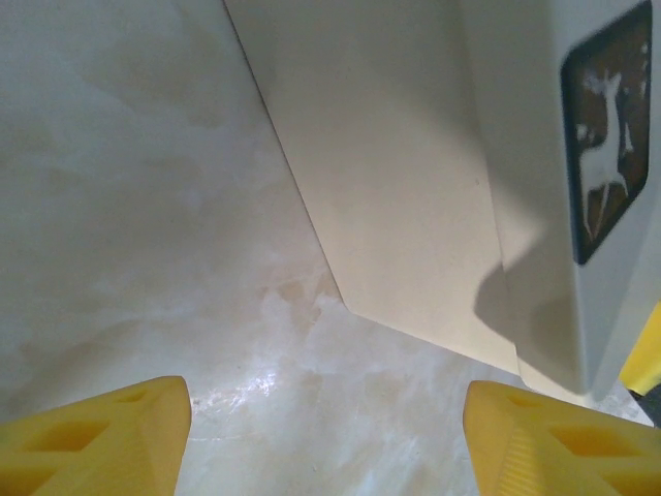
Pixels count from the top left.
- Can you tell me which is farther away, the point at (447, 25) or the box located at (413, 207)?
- Looks like the box located at (413, 207).
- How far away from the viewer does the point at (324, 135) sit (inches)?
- 4.3 inches, roughly.
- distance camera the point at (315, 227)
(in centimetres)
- It's about 13.8 centimetres away.
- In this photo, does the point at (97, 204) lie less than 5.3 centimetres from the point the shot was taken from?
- no
